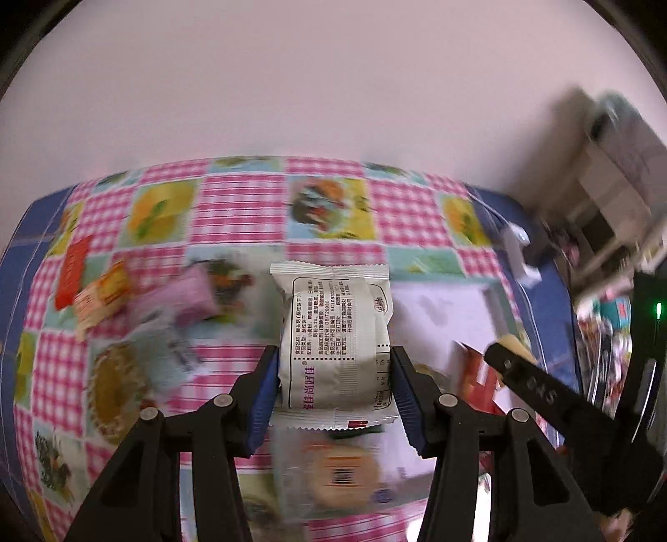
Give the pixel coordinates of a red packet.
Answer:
[73,271]

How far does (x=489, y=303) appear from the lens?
305 mm

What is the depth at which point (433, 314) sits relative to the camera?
11.10 inches

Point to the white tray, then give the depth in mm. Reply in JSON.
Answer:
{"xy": [442, 300], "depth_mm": 293}

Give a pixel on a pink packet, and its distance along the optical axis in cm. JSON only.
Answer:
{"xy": [184, 298], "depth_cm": 21.0}

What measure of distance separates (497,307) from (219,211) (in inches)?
15.39

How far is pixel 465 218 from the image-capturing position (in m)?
0.393

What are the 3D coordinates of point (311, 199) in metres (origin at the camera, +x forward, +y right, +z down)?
(0.333, -0.029, -0.118)

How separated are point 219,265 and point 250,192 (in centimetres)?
11.8

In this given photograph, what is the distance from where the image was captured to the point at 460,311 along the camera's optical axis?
29.1 cm

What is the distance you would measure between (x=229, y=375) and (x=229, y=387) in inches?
0.47

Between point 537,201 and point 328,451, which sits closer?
point 328,451

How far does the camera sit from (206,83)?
24.0 cm

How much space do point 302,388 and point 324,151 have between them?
1.227 feet

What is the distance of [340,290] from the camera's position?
11.7 cm

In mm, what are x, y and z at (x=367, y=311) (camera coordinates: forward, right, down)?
(115, 16, 11)

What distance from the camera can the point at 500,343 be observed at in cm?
17.5

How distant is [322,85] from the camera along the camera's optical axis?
0.911 feet

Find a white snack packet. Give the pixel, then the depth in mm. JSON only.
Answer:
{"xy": [334, 334], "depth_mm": 110}

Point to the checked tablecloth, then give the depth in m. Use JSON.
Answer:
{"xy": [238, 200], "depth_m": 0.312}

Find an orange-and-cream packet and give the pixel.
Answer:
(102, 298)

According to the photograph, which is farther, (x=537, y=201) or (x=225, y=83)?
(x=537, y=201)

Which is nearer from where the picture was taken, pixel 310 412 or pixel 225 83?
pixel 310 412
